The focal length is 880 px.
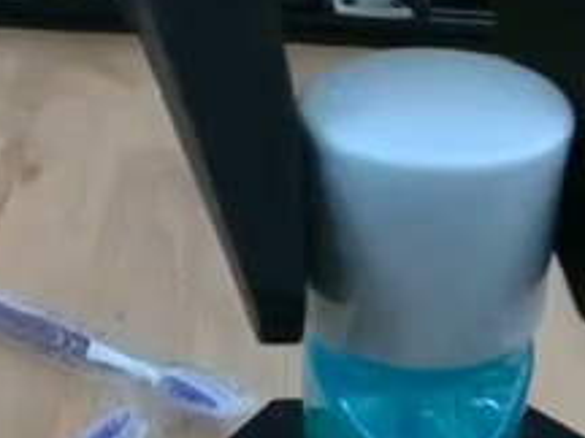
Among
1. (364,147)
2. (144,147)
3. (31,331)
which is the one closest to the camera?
(364,147)

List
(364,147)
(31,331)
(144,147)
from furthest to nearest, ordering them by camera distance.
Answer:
(144,147), (31,331), (364,147)

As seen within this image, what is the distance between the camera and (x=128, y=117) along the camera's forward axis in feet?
1.555

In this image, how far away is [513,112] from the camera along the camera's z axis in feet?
0.233

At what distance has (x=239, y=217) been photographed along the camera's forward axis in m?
0.067

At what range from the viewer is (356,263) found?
7.1cm

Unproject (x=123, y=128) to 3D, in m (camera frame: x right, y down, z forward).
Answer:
(-0.088, -0.047, 0.464)

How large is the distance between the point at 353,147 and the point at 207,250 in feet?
1.067

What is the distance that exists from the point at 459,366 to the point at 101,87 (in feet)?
1.467

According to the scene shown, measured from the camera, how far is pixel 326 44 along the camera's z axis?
0.549 meters

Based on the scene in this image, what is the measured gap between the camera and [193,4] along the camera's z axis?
0.229 ft

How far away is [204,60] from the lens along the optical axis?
0.227 feet

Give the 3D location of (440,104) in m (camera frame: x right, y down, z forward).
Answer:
(0.012, -0.009, 0.072)

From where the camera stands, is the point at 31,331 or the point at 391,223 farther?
the point at 31,331

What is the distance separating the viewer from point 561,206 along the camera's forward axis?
76 millimetres

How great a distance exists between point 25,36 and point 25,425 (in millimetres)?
304

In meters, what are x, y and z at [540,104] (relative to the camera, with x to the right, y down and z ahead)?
(0.021, -0.009, 0.073)

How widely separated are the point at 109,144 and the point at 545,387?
24.6cm

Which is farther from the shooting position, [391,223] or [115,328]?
[115,328]

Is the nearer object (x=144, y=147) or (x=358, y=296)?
(x=358, y=296)

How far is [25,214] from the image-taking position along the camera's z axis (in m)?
0.400

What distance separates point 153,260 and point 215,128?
318mm
